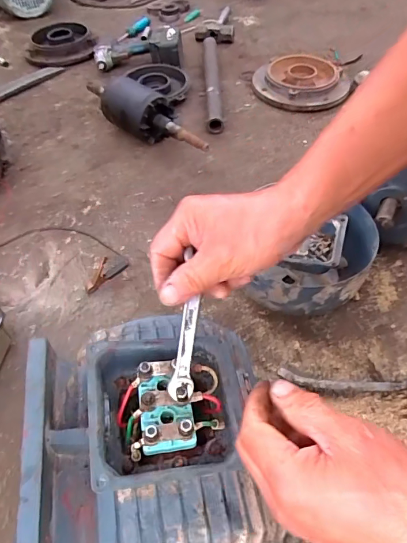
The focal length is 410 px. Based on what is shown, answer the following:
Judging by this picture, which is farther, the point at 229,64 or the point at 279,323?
the point at 229,64

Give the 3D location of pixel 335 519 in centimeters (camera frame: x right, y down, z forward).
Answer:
(6.5, 12.3, 20.3)

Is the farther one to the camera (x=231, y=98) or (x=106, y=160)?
(x=231, y=98)

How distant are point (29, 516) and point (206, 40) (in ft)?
4.114

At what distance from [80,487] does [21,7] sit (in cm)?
159.6

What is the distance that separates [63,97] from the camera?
3.666 ft

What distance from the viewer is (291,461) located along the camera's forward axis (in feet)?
0.719

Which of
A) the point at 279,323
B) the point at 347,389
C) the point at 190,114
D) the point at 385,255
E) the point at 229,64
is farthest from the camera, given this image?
the point at 229,64

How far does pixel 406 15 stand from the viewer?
122.1cm

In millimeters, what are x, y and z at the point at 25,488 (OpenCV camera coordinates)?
(-129, 157, 296)

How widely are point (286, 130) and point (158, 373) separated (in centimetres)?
77.8

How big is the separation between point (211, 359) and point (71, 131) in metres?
0.821

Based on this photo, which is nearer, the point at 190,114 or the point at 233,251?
the point at 233,251

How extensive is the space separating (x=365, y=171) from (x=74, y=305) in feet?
1.666

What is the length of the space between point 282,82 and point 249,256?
87.4 centimetres

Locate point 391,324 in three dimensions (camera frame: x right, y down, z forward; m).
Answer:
(0.286, 0.081, 0.624)

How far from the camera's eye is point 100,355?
0.323 metres

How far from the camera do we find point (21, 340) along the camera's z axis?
2.036 feet

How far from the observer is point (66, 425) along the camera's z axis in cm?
36.6

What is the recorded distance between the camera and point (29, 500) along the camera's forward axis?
29.1 cm

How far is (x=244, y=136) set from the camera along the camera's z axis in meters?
0.949

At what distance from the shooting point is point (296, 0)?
4.370 feet

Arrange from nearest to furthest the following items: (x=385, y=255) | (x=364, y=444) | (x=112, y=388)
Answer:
(x=364, y=444)
(x=112, y=388)
(x=385, y=255)
